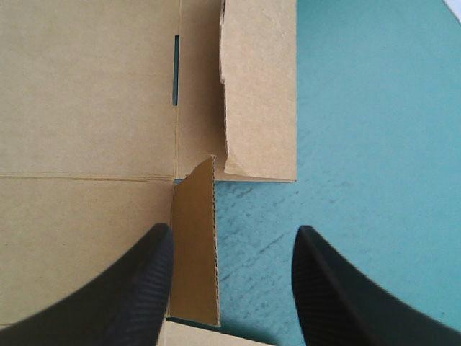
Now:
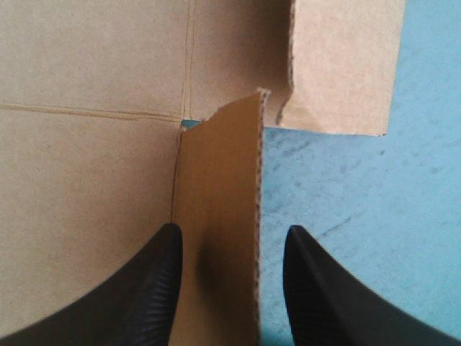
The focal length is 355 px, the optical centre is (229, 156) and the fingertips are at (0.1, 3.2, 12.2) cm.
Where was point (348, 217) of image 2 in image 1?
[282, 234]
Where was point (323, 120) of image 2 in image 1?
[247, 169]
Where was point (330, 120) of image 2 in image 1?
[252, 169]
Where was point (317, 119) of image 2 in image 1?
[243, 169]
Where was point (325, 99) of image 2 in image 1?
[247, 159]
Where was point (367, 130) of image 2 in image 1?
[278, 176]
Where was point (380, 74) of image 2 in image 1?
[283, 146]
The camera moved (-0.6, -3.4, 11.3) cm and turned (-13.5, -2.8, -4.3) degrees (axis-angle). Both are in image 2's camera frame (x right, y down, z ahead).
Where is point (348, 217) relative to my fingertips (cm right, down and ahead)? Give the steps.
Match in image 1: (282, 234)
Lens distortion: small
With the camera's turn undone = (282, 234) rotated by (13.5, 2.8, 4.3) degrees = (296, 154)
Parallax in y = 154 - 217 = -63 px
Pixels from centre = 154 - 156 = -2 px
Depth = (focal length × move down - pixels from centre × move ahead) / parallax = (355 × (-3.4) - (-2) × 11.3) / (-63) = (-1207 - (-22.6)) / (-63) = -1184.4 / (-63) = 18.8 cm
Right of the camera = (x - centre x) × depth / focal length = (348 - 229) × 18.8 / 355 = 6.3 cm
Down from the camera = (y - centre y) × depth / focal length = (217 - 156) × 18.8 / 355 = 3.2 cm
Offset = (right, down, depth) - fingertips = (6.3, 3.2, 18.8) - (0.1, 3.2, 12.2) = (6.2, 0.0, 6.6) cm
Between the fingers? no
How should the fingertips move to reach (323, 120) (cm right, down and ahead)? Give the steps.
Match in image 1: (247, 169)
Lens distortion: small
With the camera's turn undone = (247, 169) rotated by (13.5, 2.8, 4.3) degrees = (267, 86)
Parallax in x = 267 - 323 = -56 px
Pixels from centre = 267 - 229 = 38 px
Depth = (focal length × move right - pixels from centre × move ahead) / parallax = (355 × (-0.6) - 38 × 11.3) / (-56) = (-213 - 429.4) / (-56) = -642.4 / (-56) = 11.5 cm
Right of the camera = (x - centre x) × depth / focal length = (323 - 229) × 11.5 / 355 = 3.0 cm
Down from the camera = (y - centre y) × depth / focal length = (120 - 156) × 11.5 / 355 = -1.2 cm
Offset = (right, down, depth) - fingertips = (3.0, -1.2, 11.5) - (0.1, 3.2, 12.2) = (2.9, -4.4, -0.7) cm
Between the fingers? no
